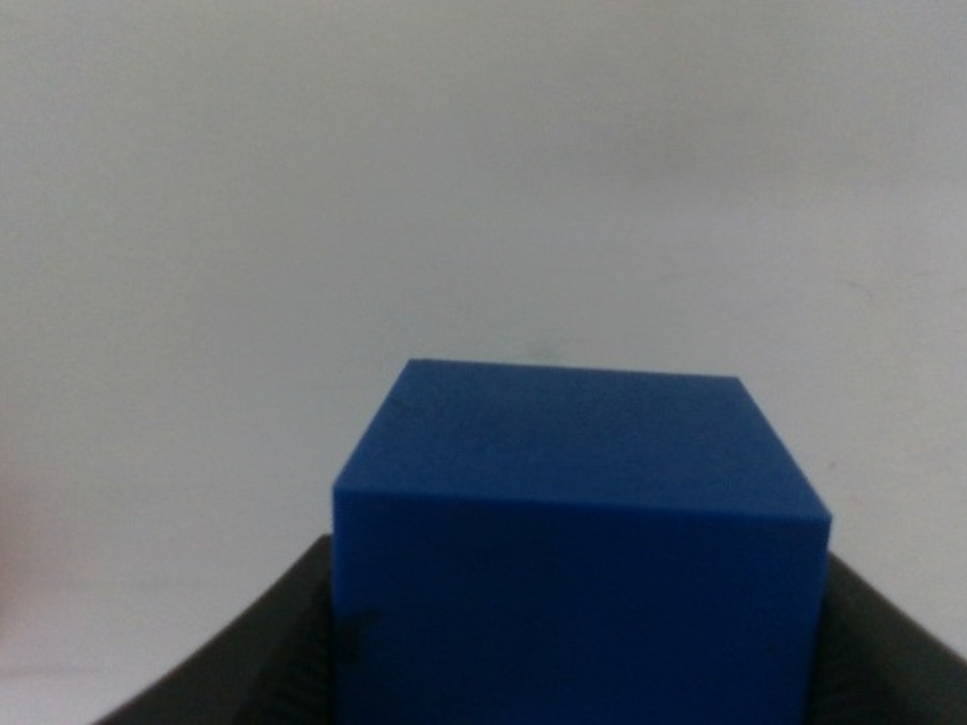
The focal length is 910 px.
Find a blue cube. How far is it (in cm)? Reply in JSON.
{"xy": [583, 522], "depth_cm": 9.7}
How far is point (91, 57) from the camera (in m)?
0.21
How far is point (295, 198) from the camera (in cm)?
22.2
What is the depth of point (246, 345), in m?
0.23
